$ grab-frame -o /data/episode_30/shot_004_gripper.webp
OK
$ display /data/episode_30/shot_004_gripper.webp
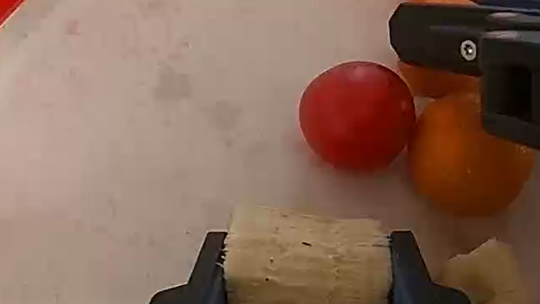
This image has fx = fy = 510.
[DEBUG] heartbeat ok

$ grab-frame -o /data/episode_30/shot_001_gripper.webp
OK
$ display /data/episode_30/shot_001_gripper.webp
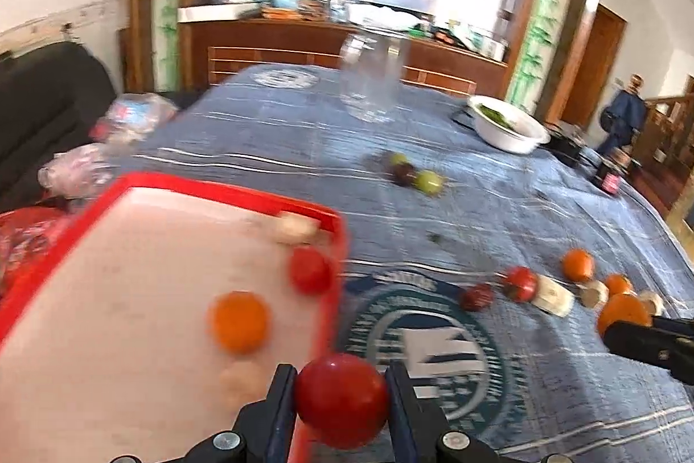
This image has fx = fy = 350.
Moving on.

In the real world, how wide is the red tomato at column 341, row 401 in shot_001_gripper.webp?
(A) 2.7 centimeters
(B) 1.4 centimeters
A
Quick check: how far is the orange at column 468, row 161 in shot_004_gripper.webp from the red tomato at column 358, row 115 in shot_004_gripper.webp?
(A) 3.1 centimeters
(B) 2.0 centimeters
A
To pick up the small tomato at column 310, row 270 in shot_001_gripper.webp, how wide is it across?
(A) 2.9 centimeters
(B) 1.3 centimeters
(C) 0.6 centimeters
A
